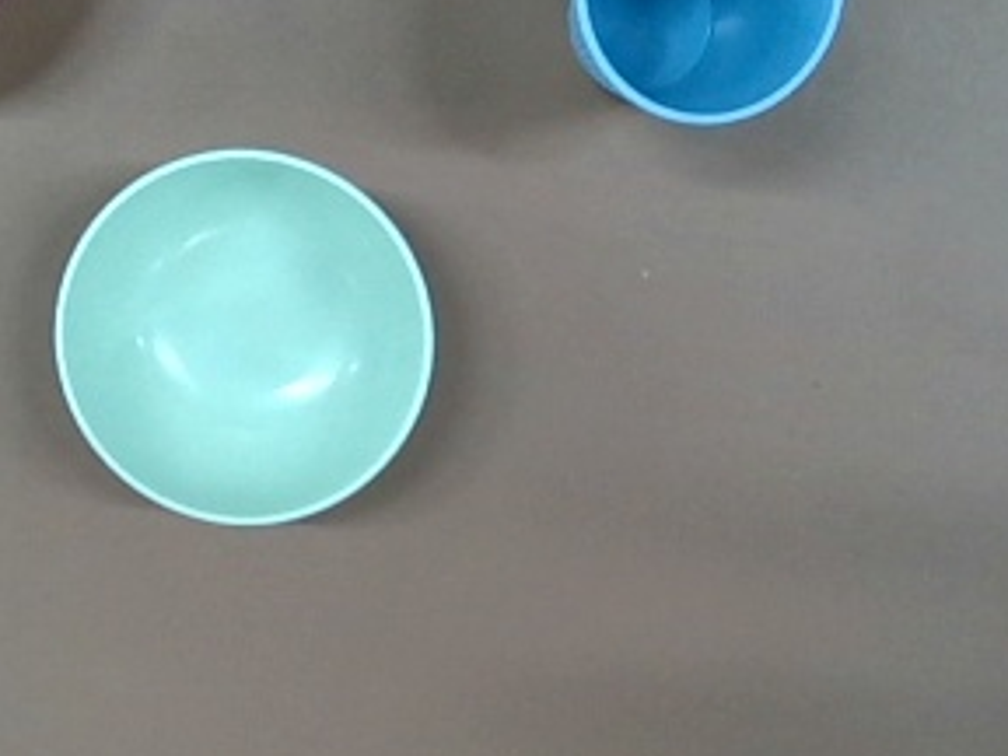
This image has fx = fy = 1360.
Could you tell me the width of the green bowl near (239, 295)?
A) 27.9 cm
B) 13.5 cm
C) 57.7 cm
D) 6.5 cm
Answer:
B) 13.5 cm
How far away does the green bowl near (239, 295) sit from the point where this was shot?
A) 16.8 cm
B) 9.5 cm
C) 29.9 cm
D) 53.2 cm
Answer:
D) 53.2 cm
